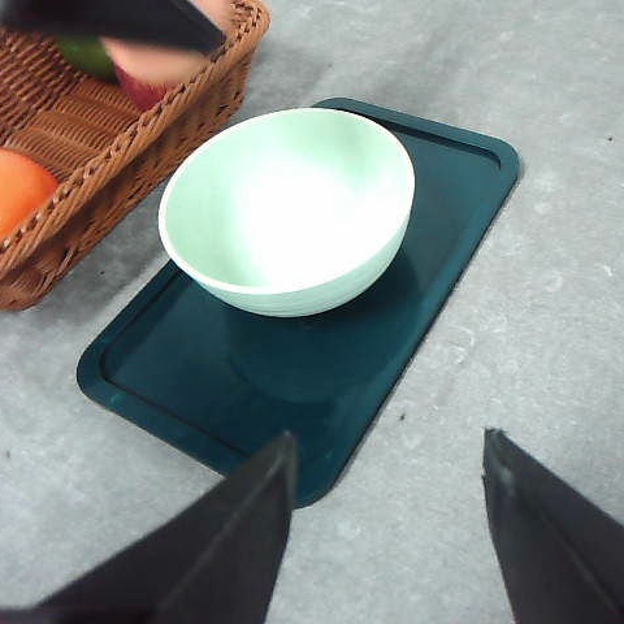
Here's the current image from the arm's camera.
Which one is closer to the lens, the dark tray or the green bowl, in this image?
the dark tray
For this image, determine the depth of the wicker basket. (Unit: mm)
approximately 447mm
How wide must the gripper open to fit around the green bowl, in mm?
approximately 129mm
